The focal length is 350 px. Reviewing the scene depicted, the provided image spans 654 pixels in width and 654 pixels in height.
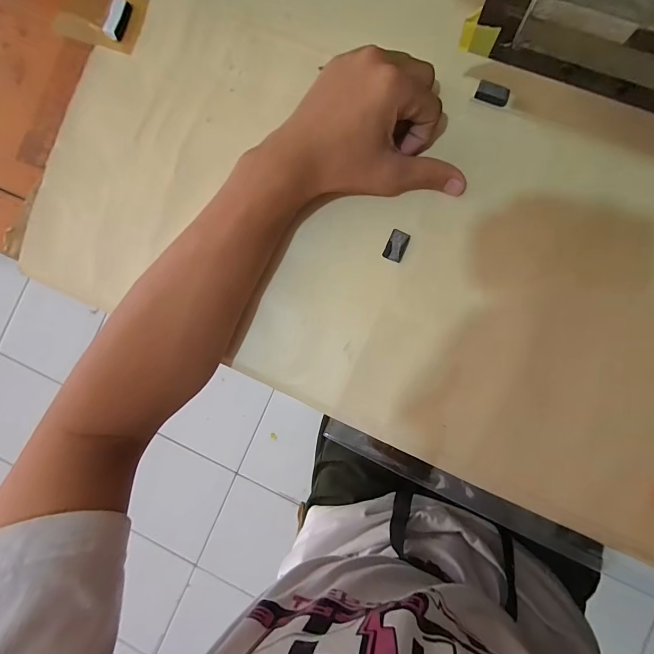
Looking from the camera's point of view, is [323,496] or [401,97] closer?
[401,97]

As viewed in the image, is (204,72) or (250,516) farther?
(250,516)

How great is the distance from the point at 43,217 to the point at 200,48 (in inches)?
7.67

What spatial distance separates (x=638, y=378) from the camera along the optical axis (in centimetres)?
24.7

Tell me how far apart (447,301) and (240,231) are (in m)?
0.155

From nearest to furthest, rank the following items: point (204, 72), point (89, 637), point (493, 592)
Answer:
point (89, 637)
point (204, 72)
point (493, 592)

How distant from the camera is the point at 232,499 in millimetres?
1183

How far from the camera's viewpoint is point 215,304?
0.237 m

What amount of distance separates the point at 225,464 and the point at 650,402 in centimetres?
115.1

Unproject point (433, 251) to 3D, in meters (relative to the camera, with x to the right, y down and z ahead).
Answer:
(0.079, -0.057, 0.260)

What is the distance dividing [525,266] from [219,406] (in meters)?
1.058

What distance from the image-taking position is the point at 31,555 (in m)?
0.184

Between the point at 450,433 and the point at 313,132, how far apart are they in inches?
9.11

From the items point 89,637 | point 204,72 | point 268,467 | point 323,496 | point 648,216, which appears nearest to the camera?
point 89,637

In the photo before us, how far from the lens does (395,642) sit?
216 millimetres

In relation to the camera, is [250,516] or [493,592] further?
[250,516]

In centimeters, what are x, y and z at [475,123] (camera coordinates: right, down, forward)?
(11.3, -15.5, 26.0)

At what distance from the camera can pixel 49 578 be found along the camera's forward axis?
18.1cm

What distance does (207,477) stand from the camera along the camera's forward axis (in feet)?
3.862

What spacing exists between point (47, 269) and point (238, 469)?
1.014 metres

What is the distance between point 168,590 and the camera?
1173 millimetres

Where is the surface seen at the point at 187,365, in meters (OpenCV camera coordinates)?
(-0.093, 0.025, 0.242)

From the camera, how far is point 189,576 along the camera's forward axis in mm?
1218
